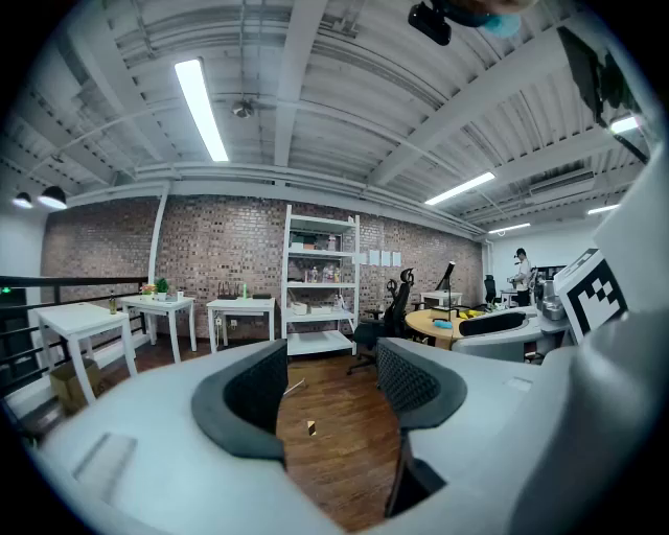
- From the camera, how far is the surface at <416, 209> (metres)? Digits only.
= 3.04
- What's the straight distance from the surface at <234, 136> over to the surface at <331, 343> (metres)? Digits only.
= 3.26
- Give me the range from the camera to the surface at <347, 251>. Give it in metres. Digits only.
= 2.85
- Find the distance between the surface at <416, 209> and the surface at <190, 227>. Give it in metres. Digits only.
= 4.21
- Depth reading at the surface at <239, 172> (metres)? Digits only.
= 1.92
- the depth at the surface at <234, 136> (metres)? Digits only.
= 1.61
